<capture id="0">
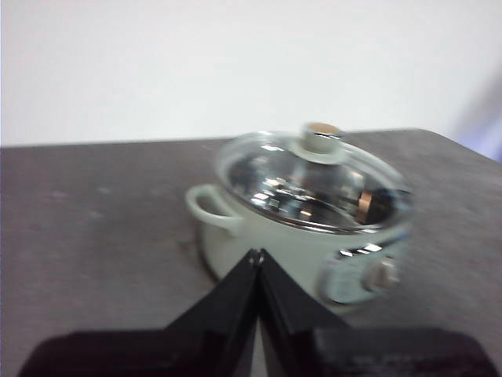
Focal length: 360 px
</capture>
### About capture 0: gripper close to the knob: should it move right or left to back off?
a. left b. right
a. left

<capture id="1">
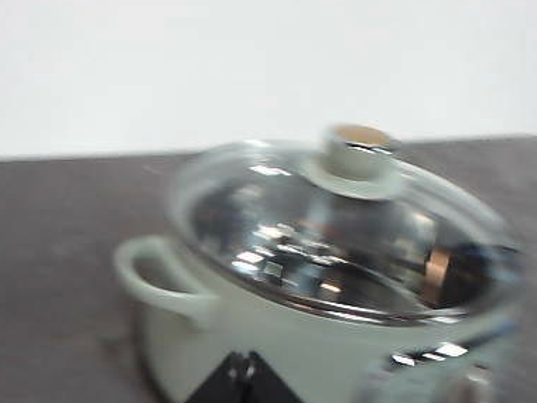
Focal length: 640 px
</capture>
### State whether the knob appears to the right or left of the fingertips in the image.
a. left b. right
b. right

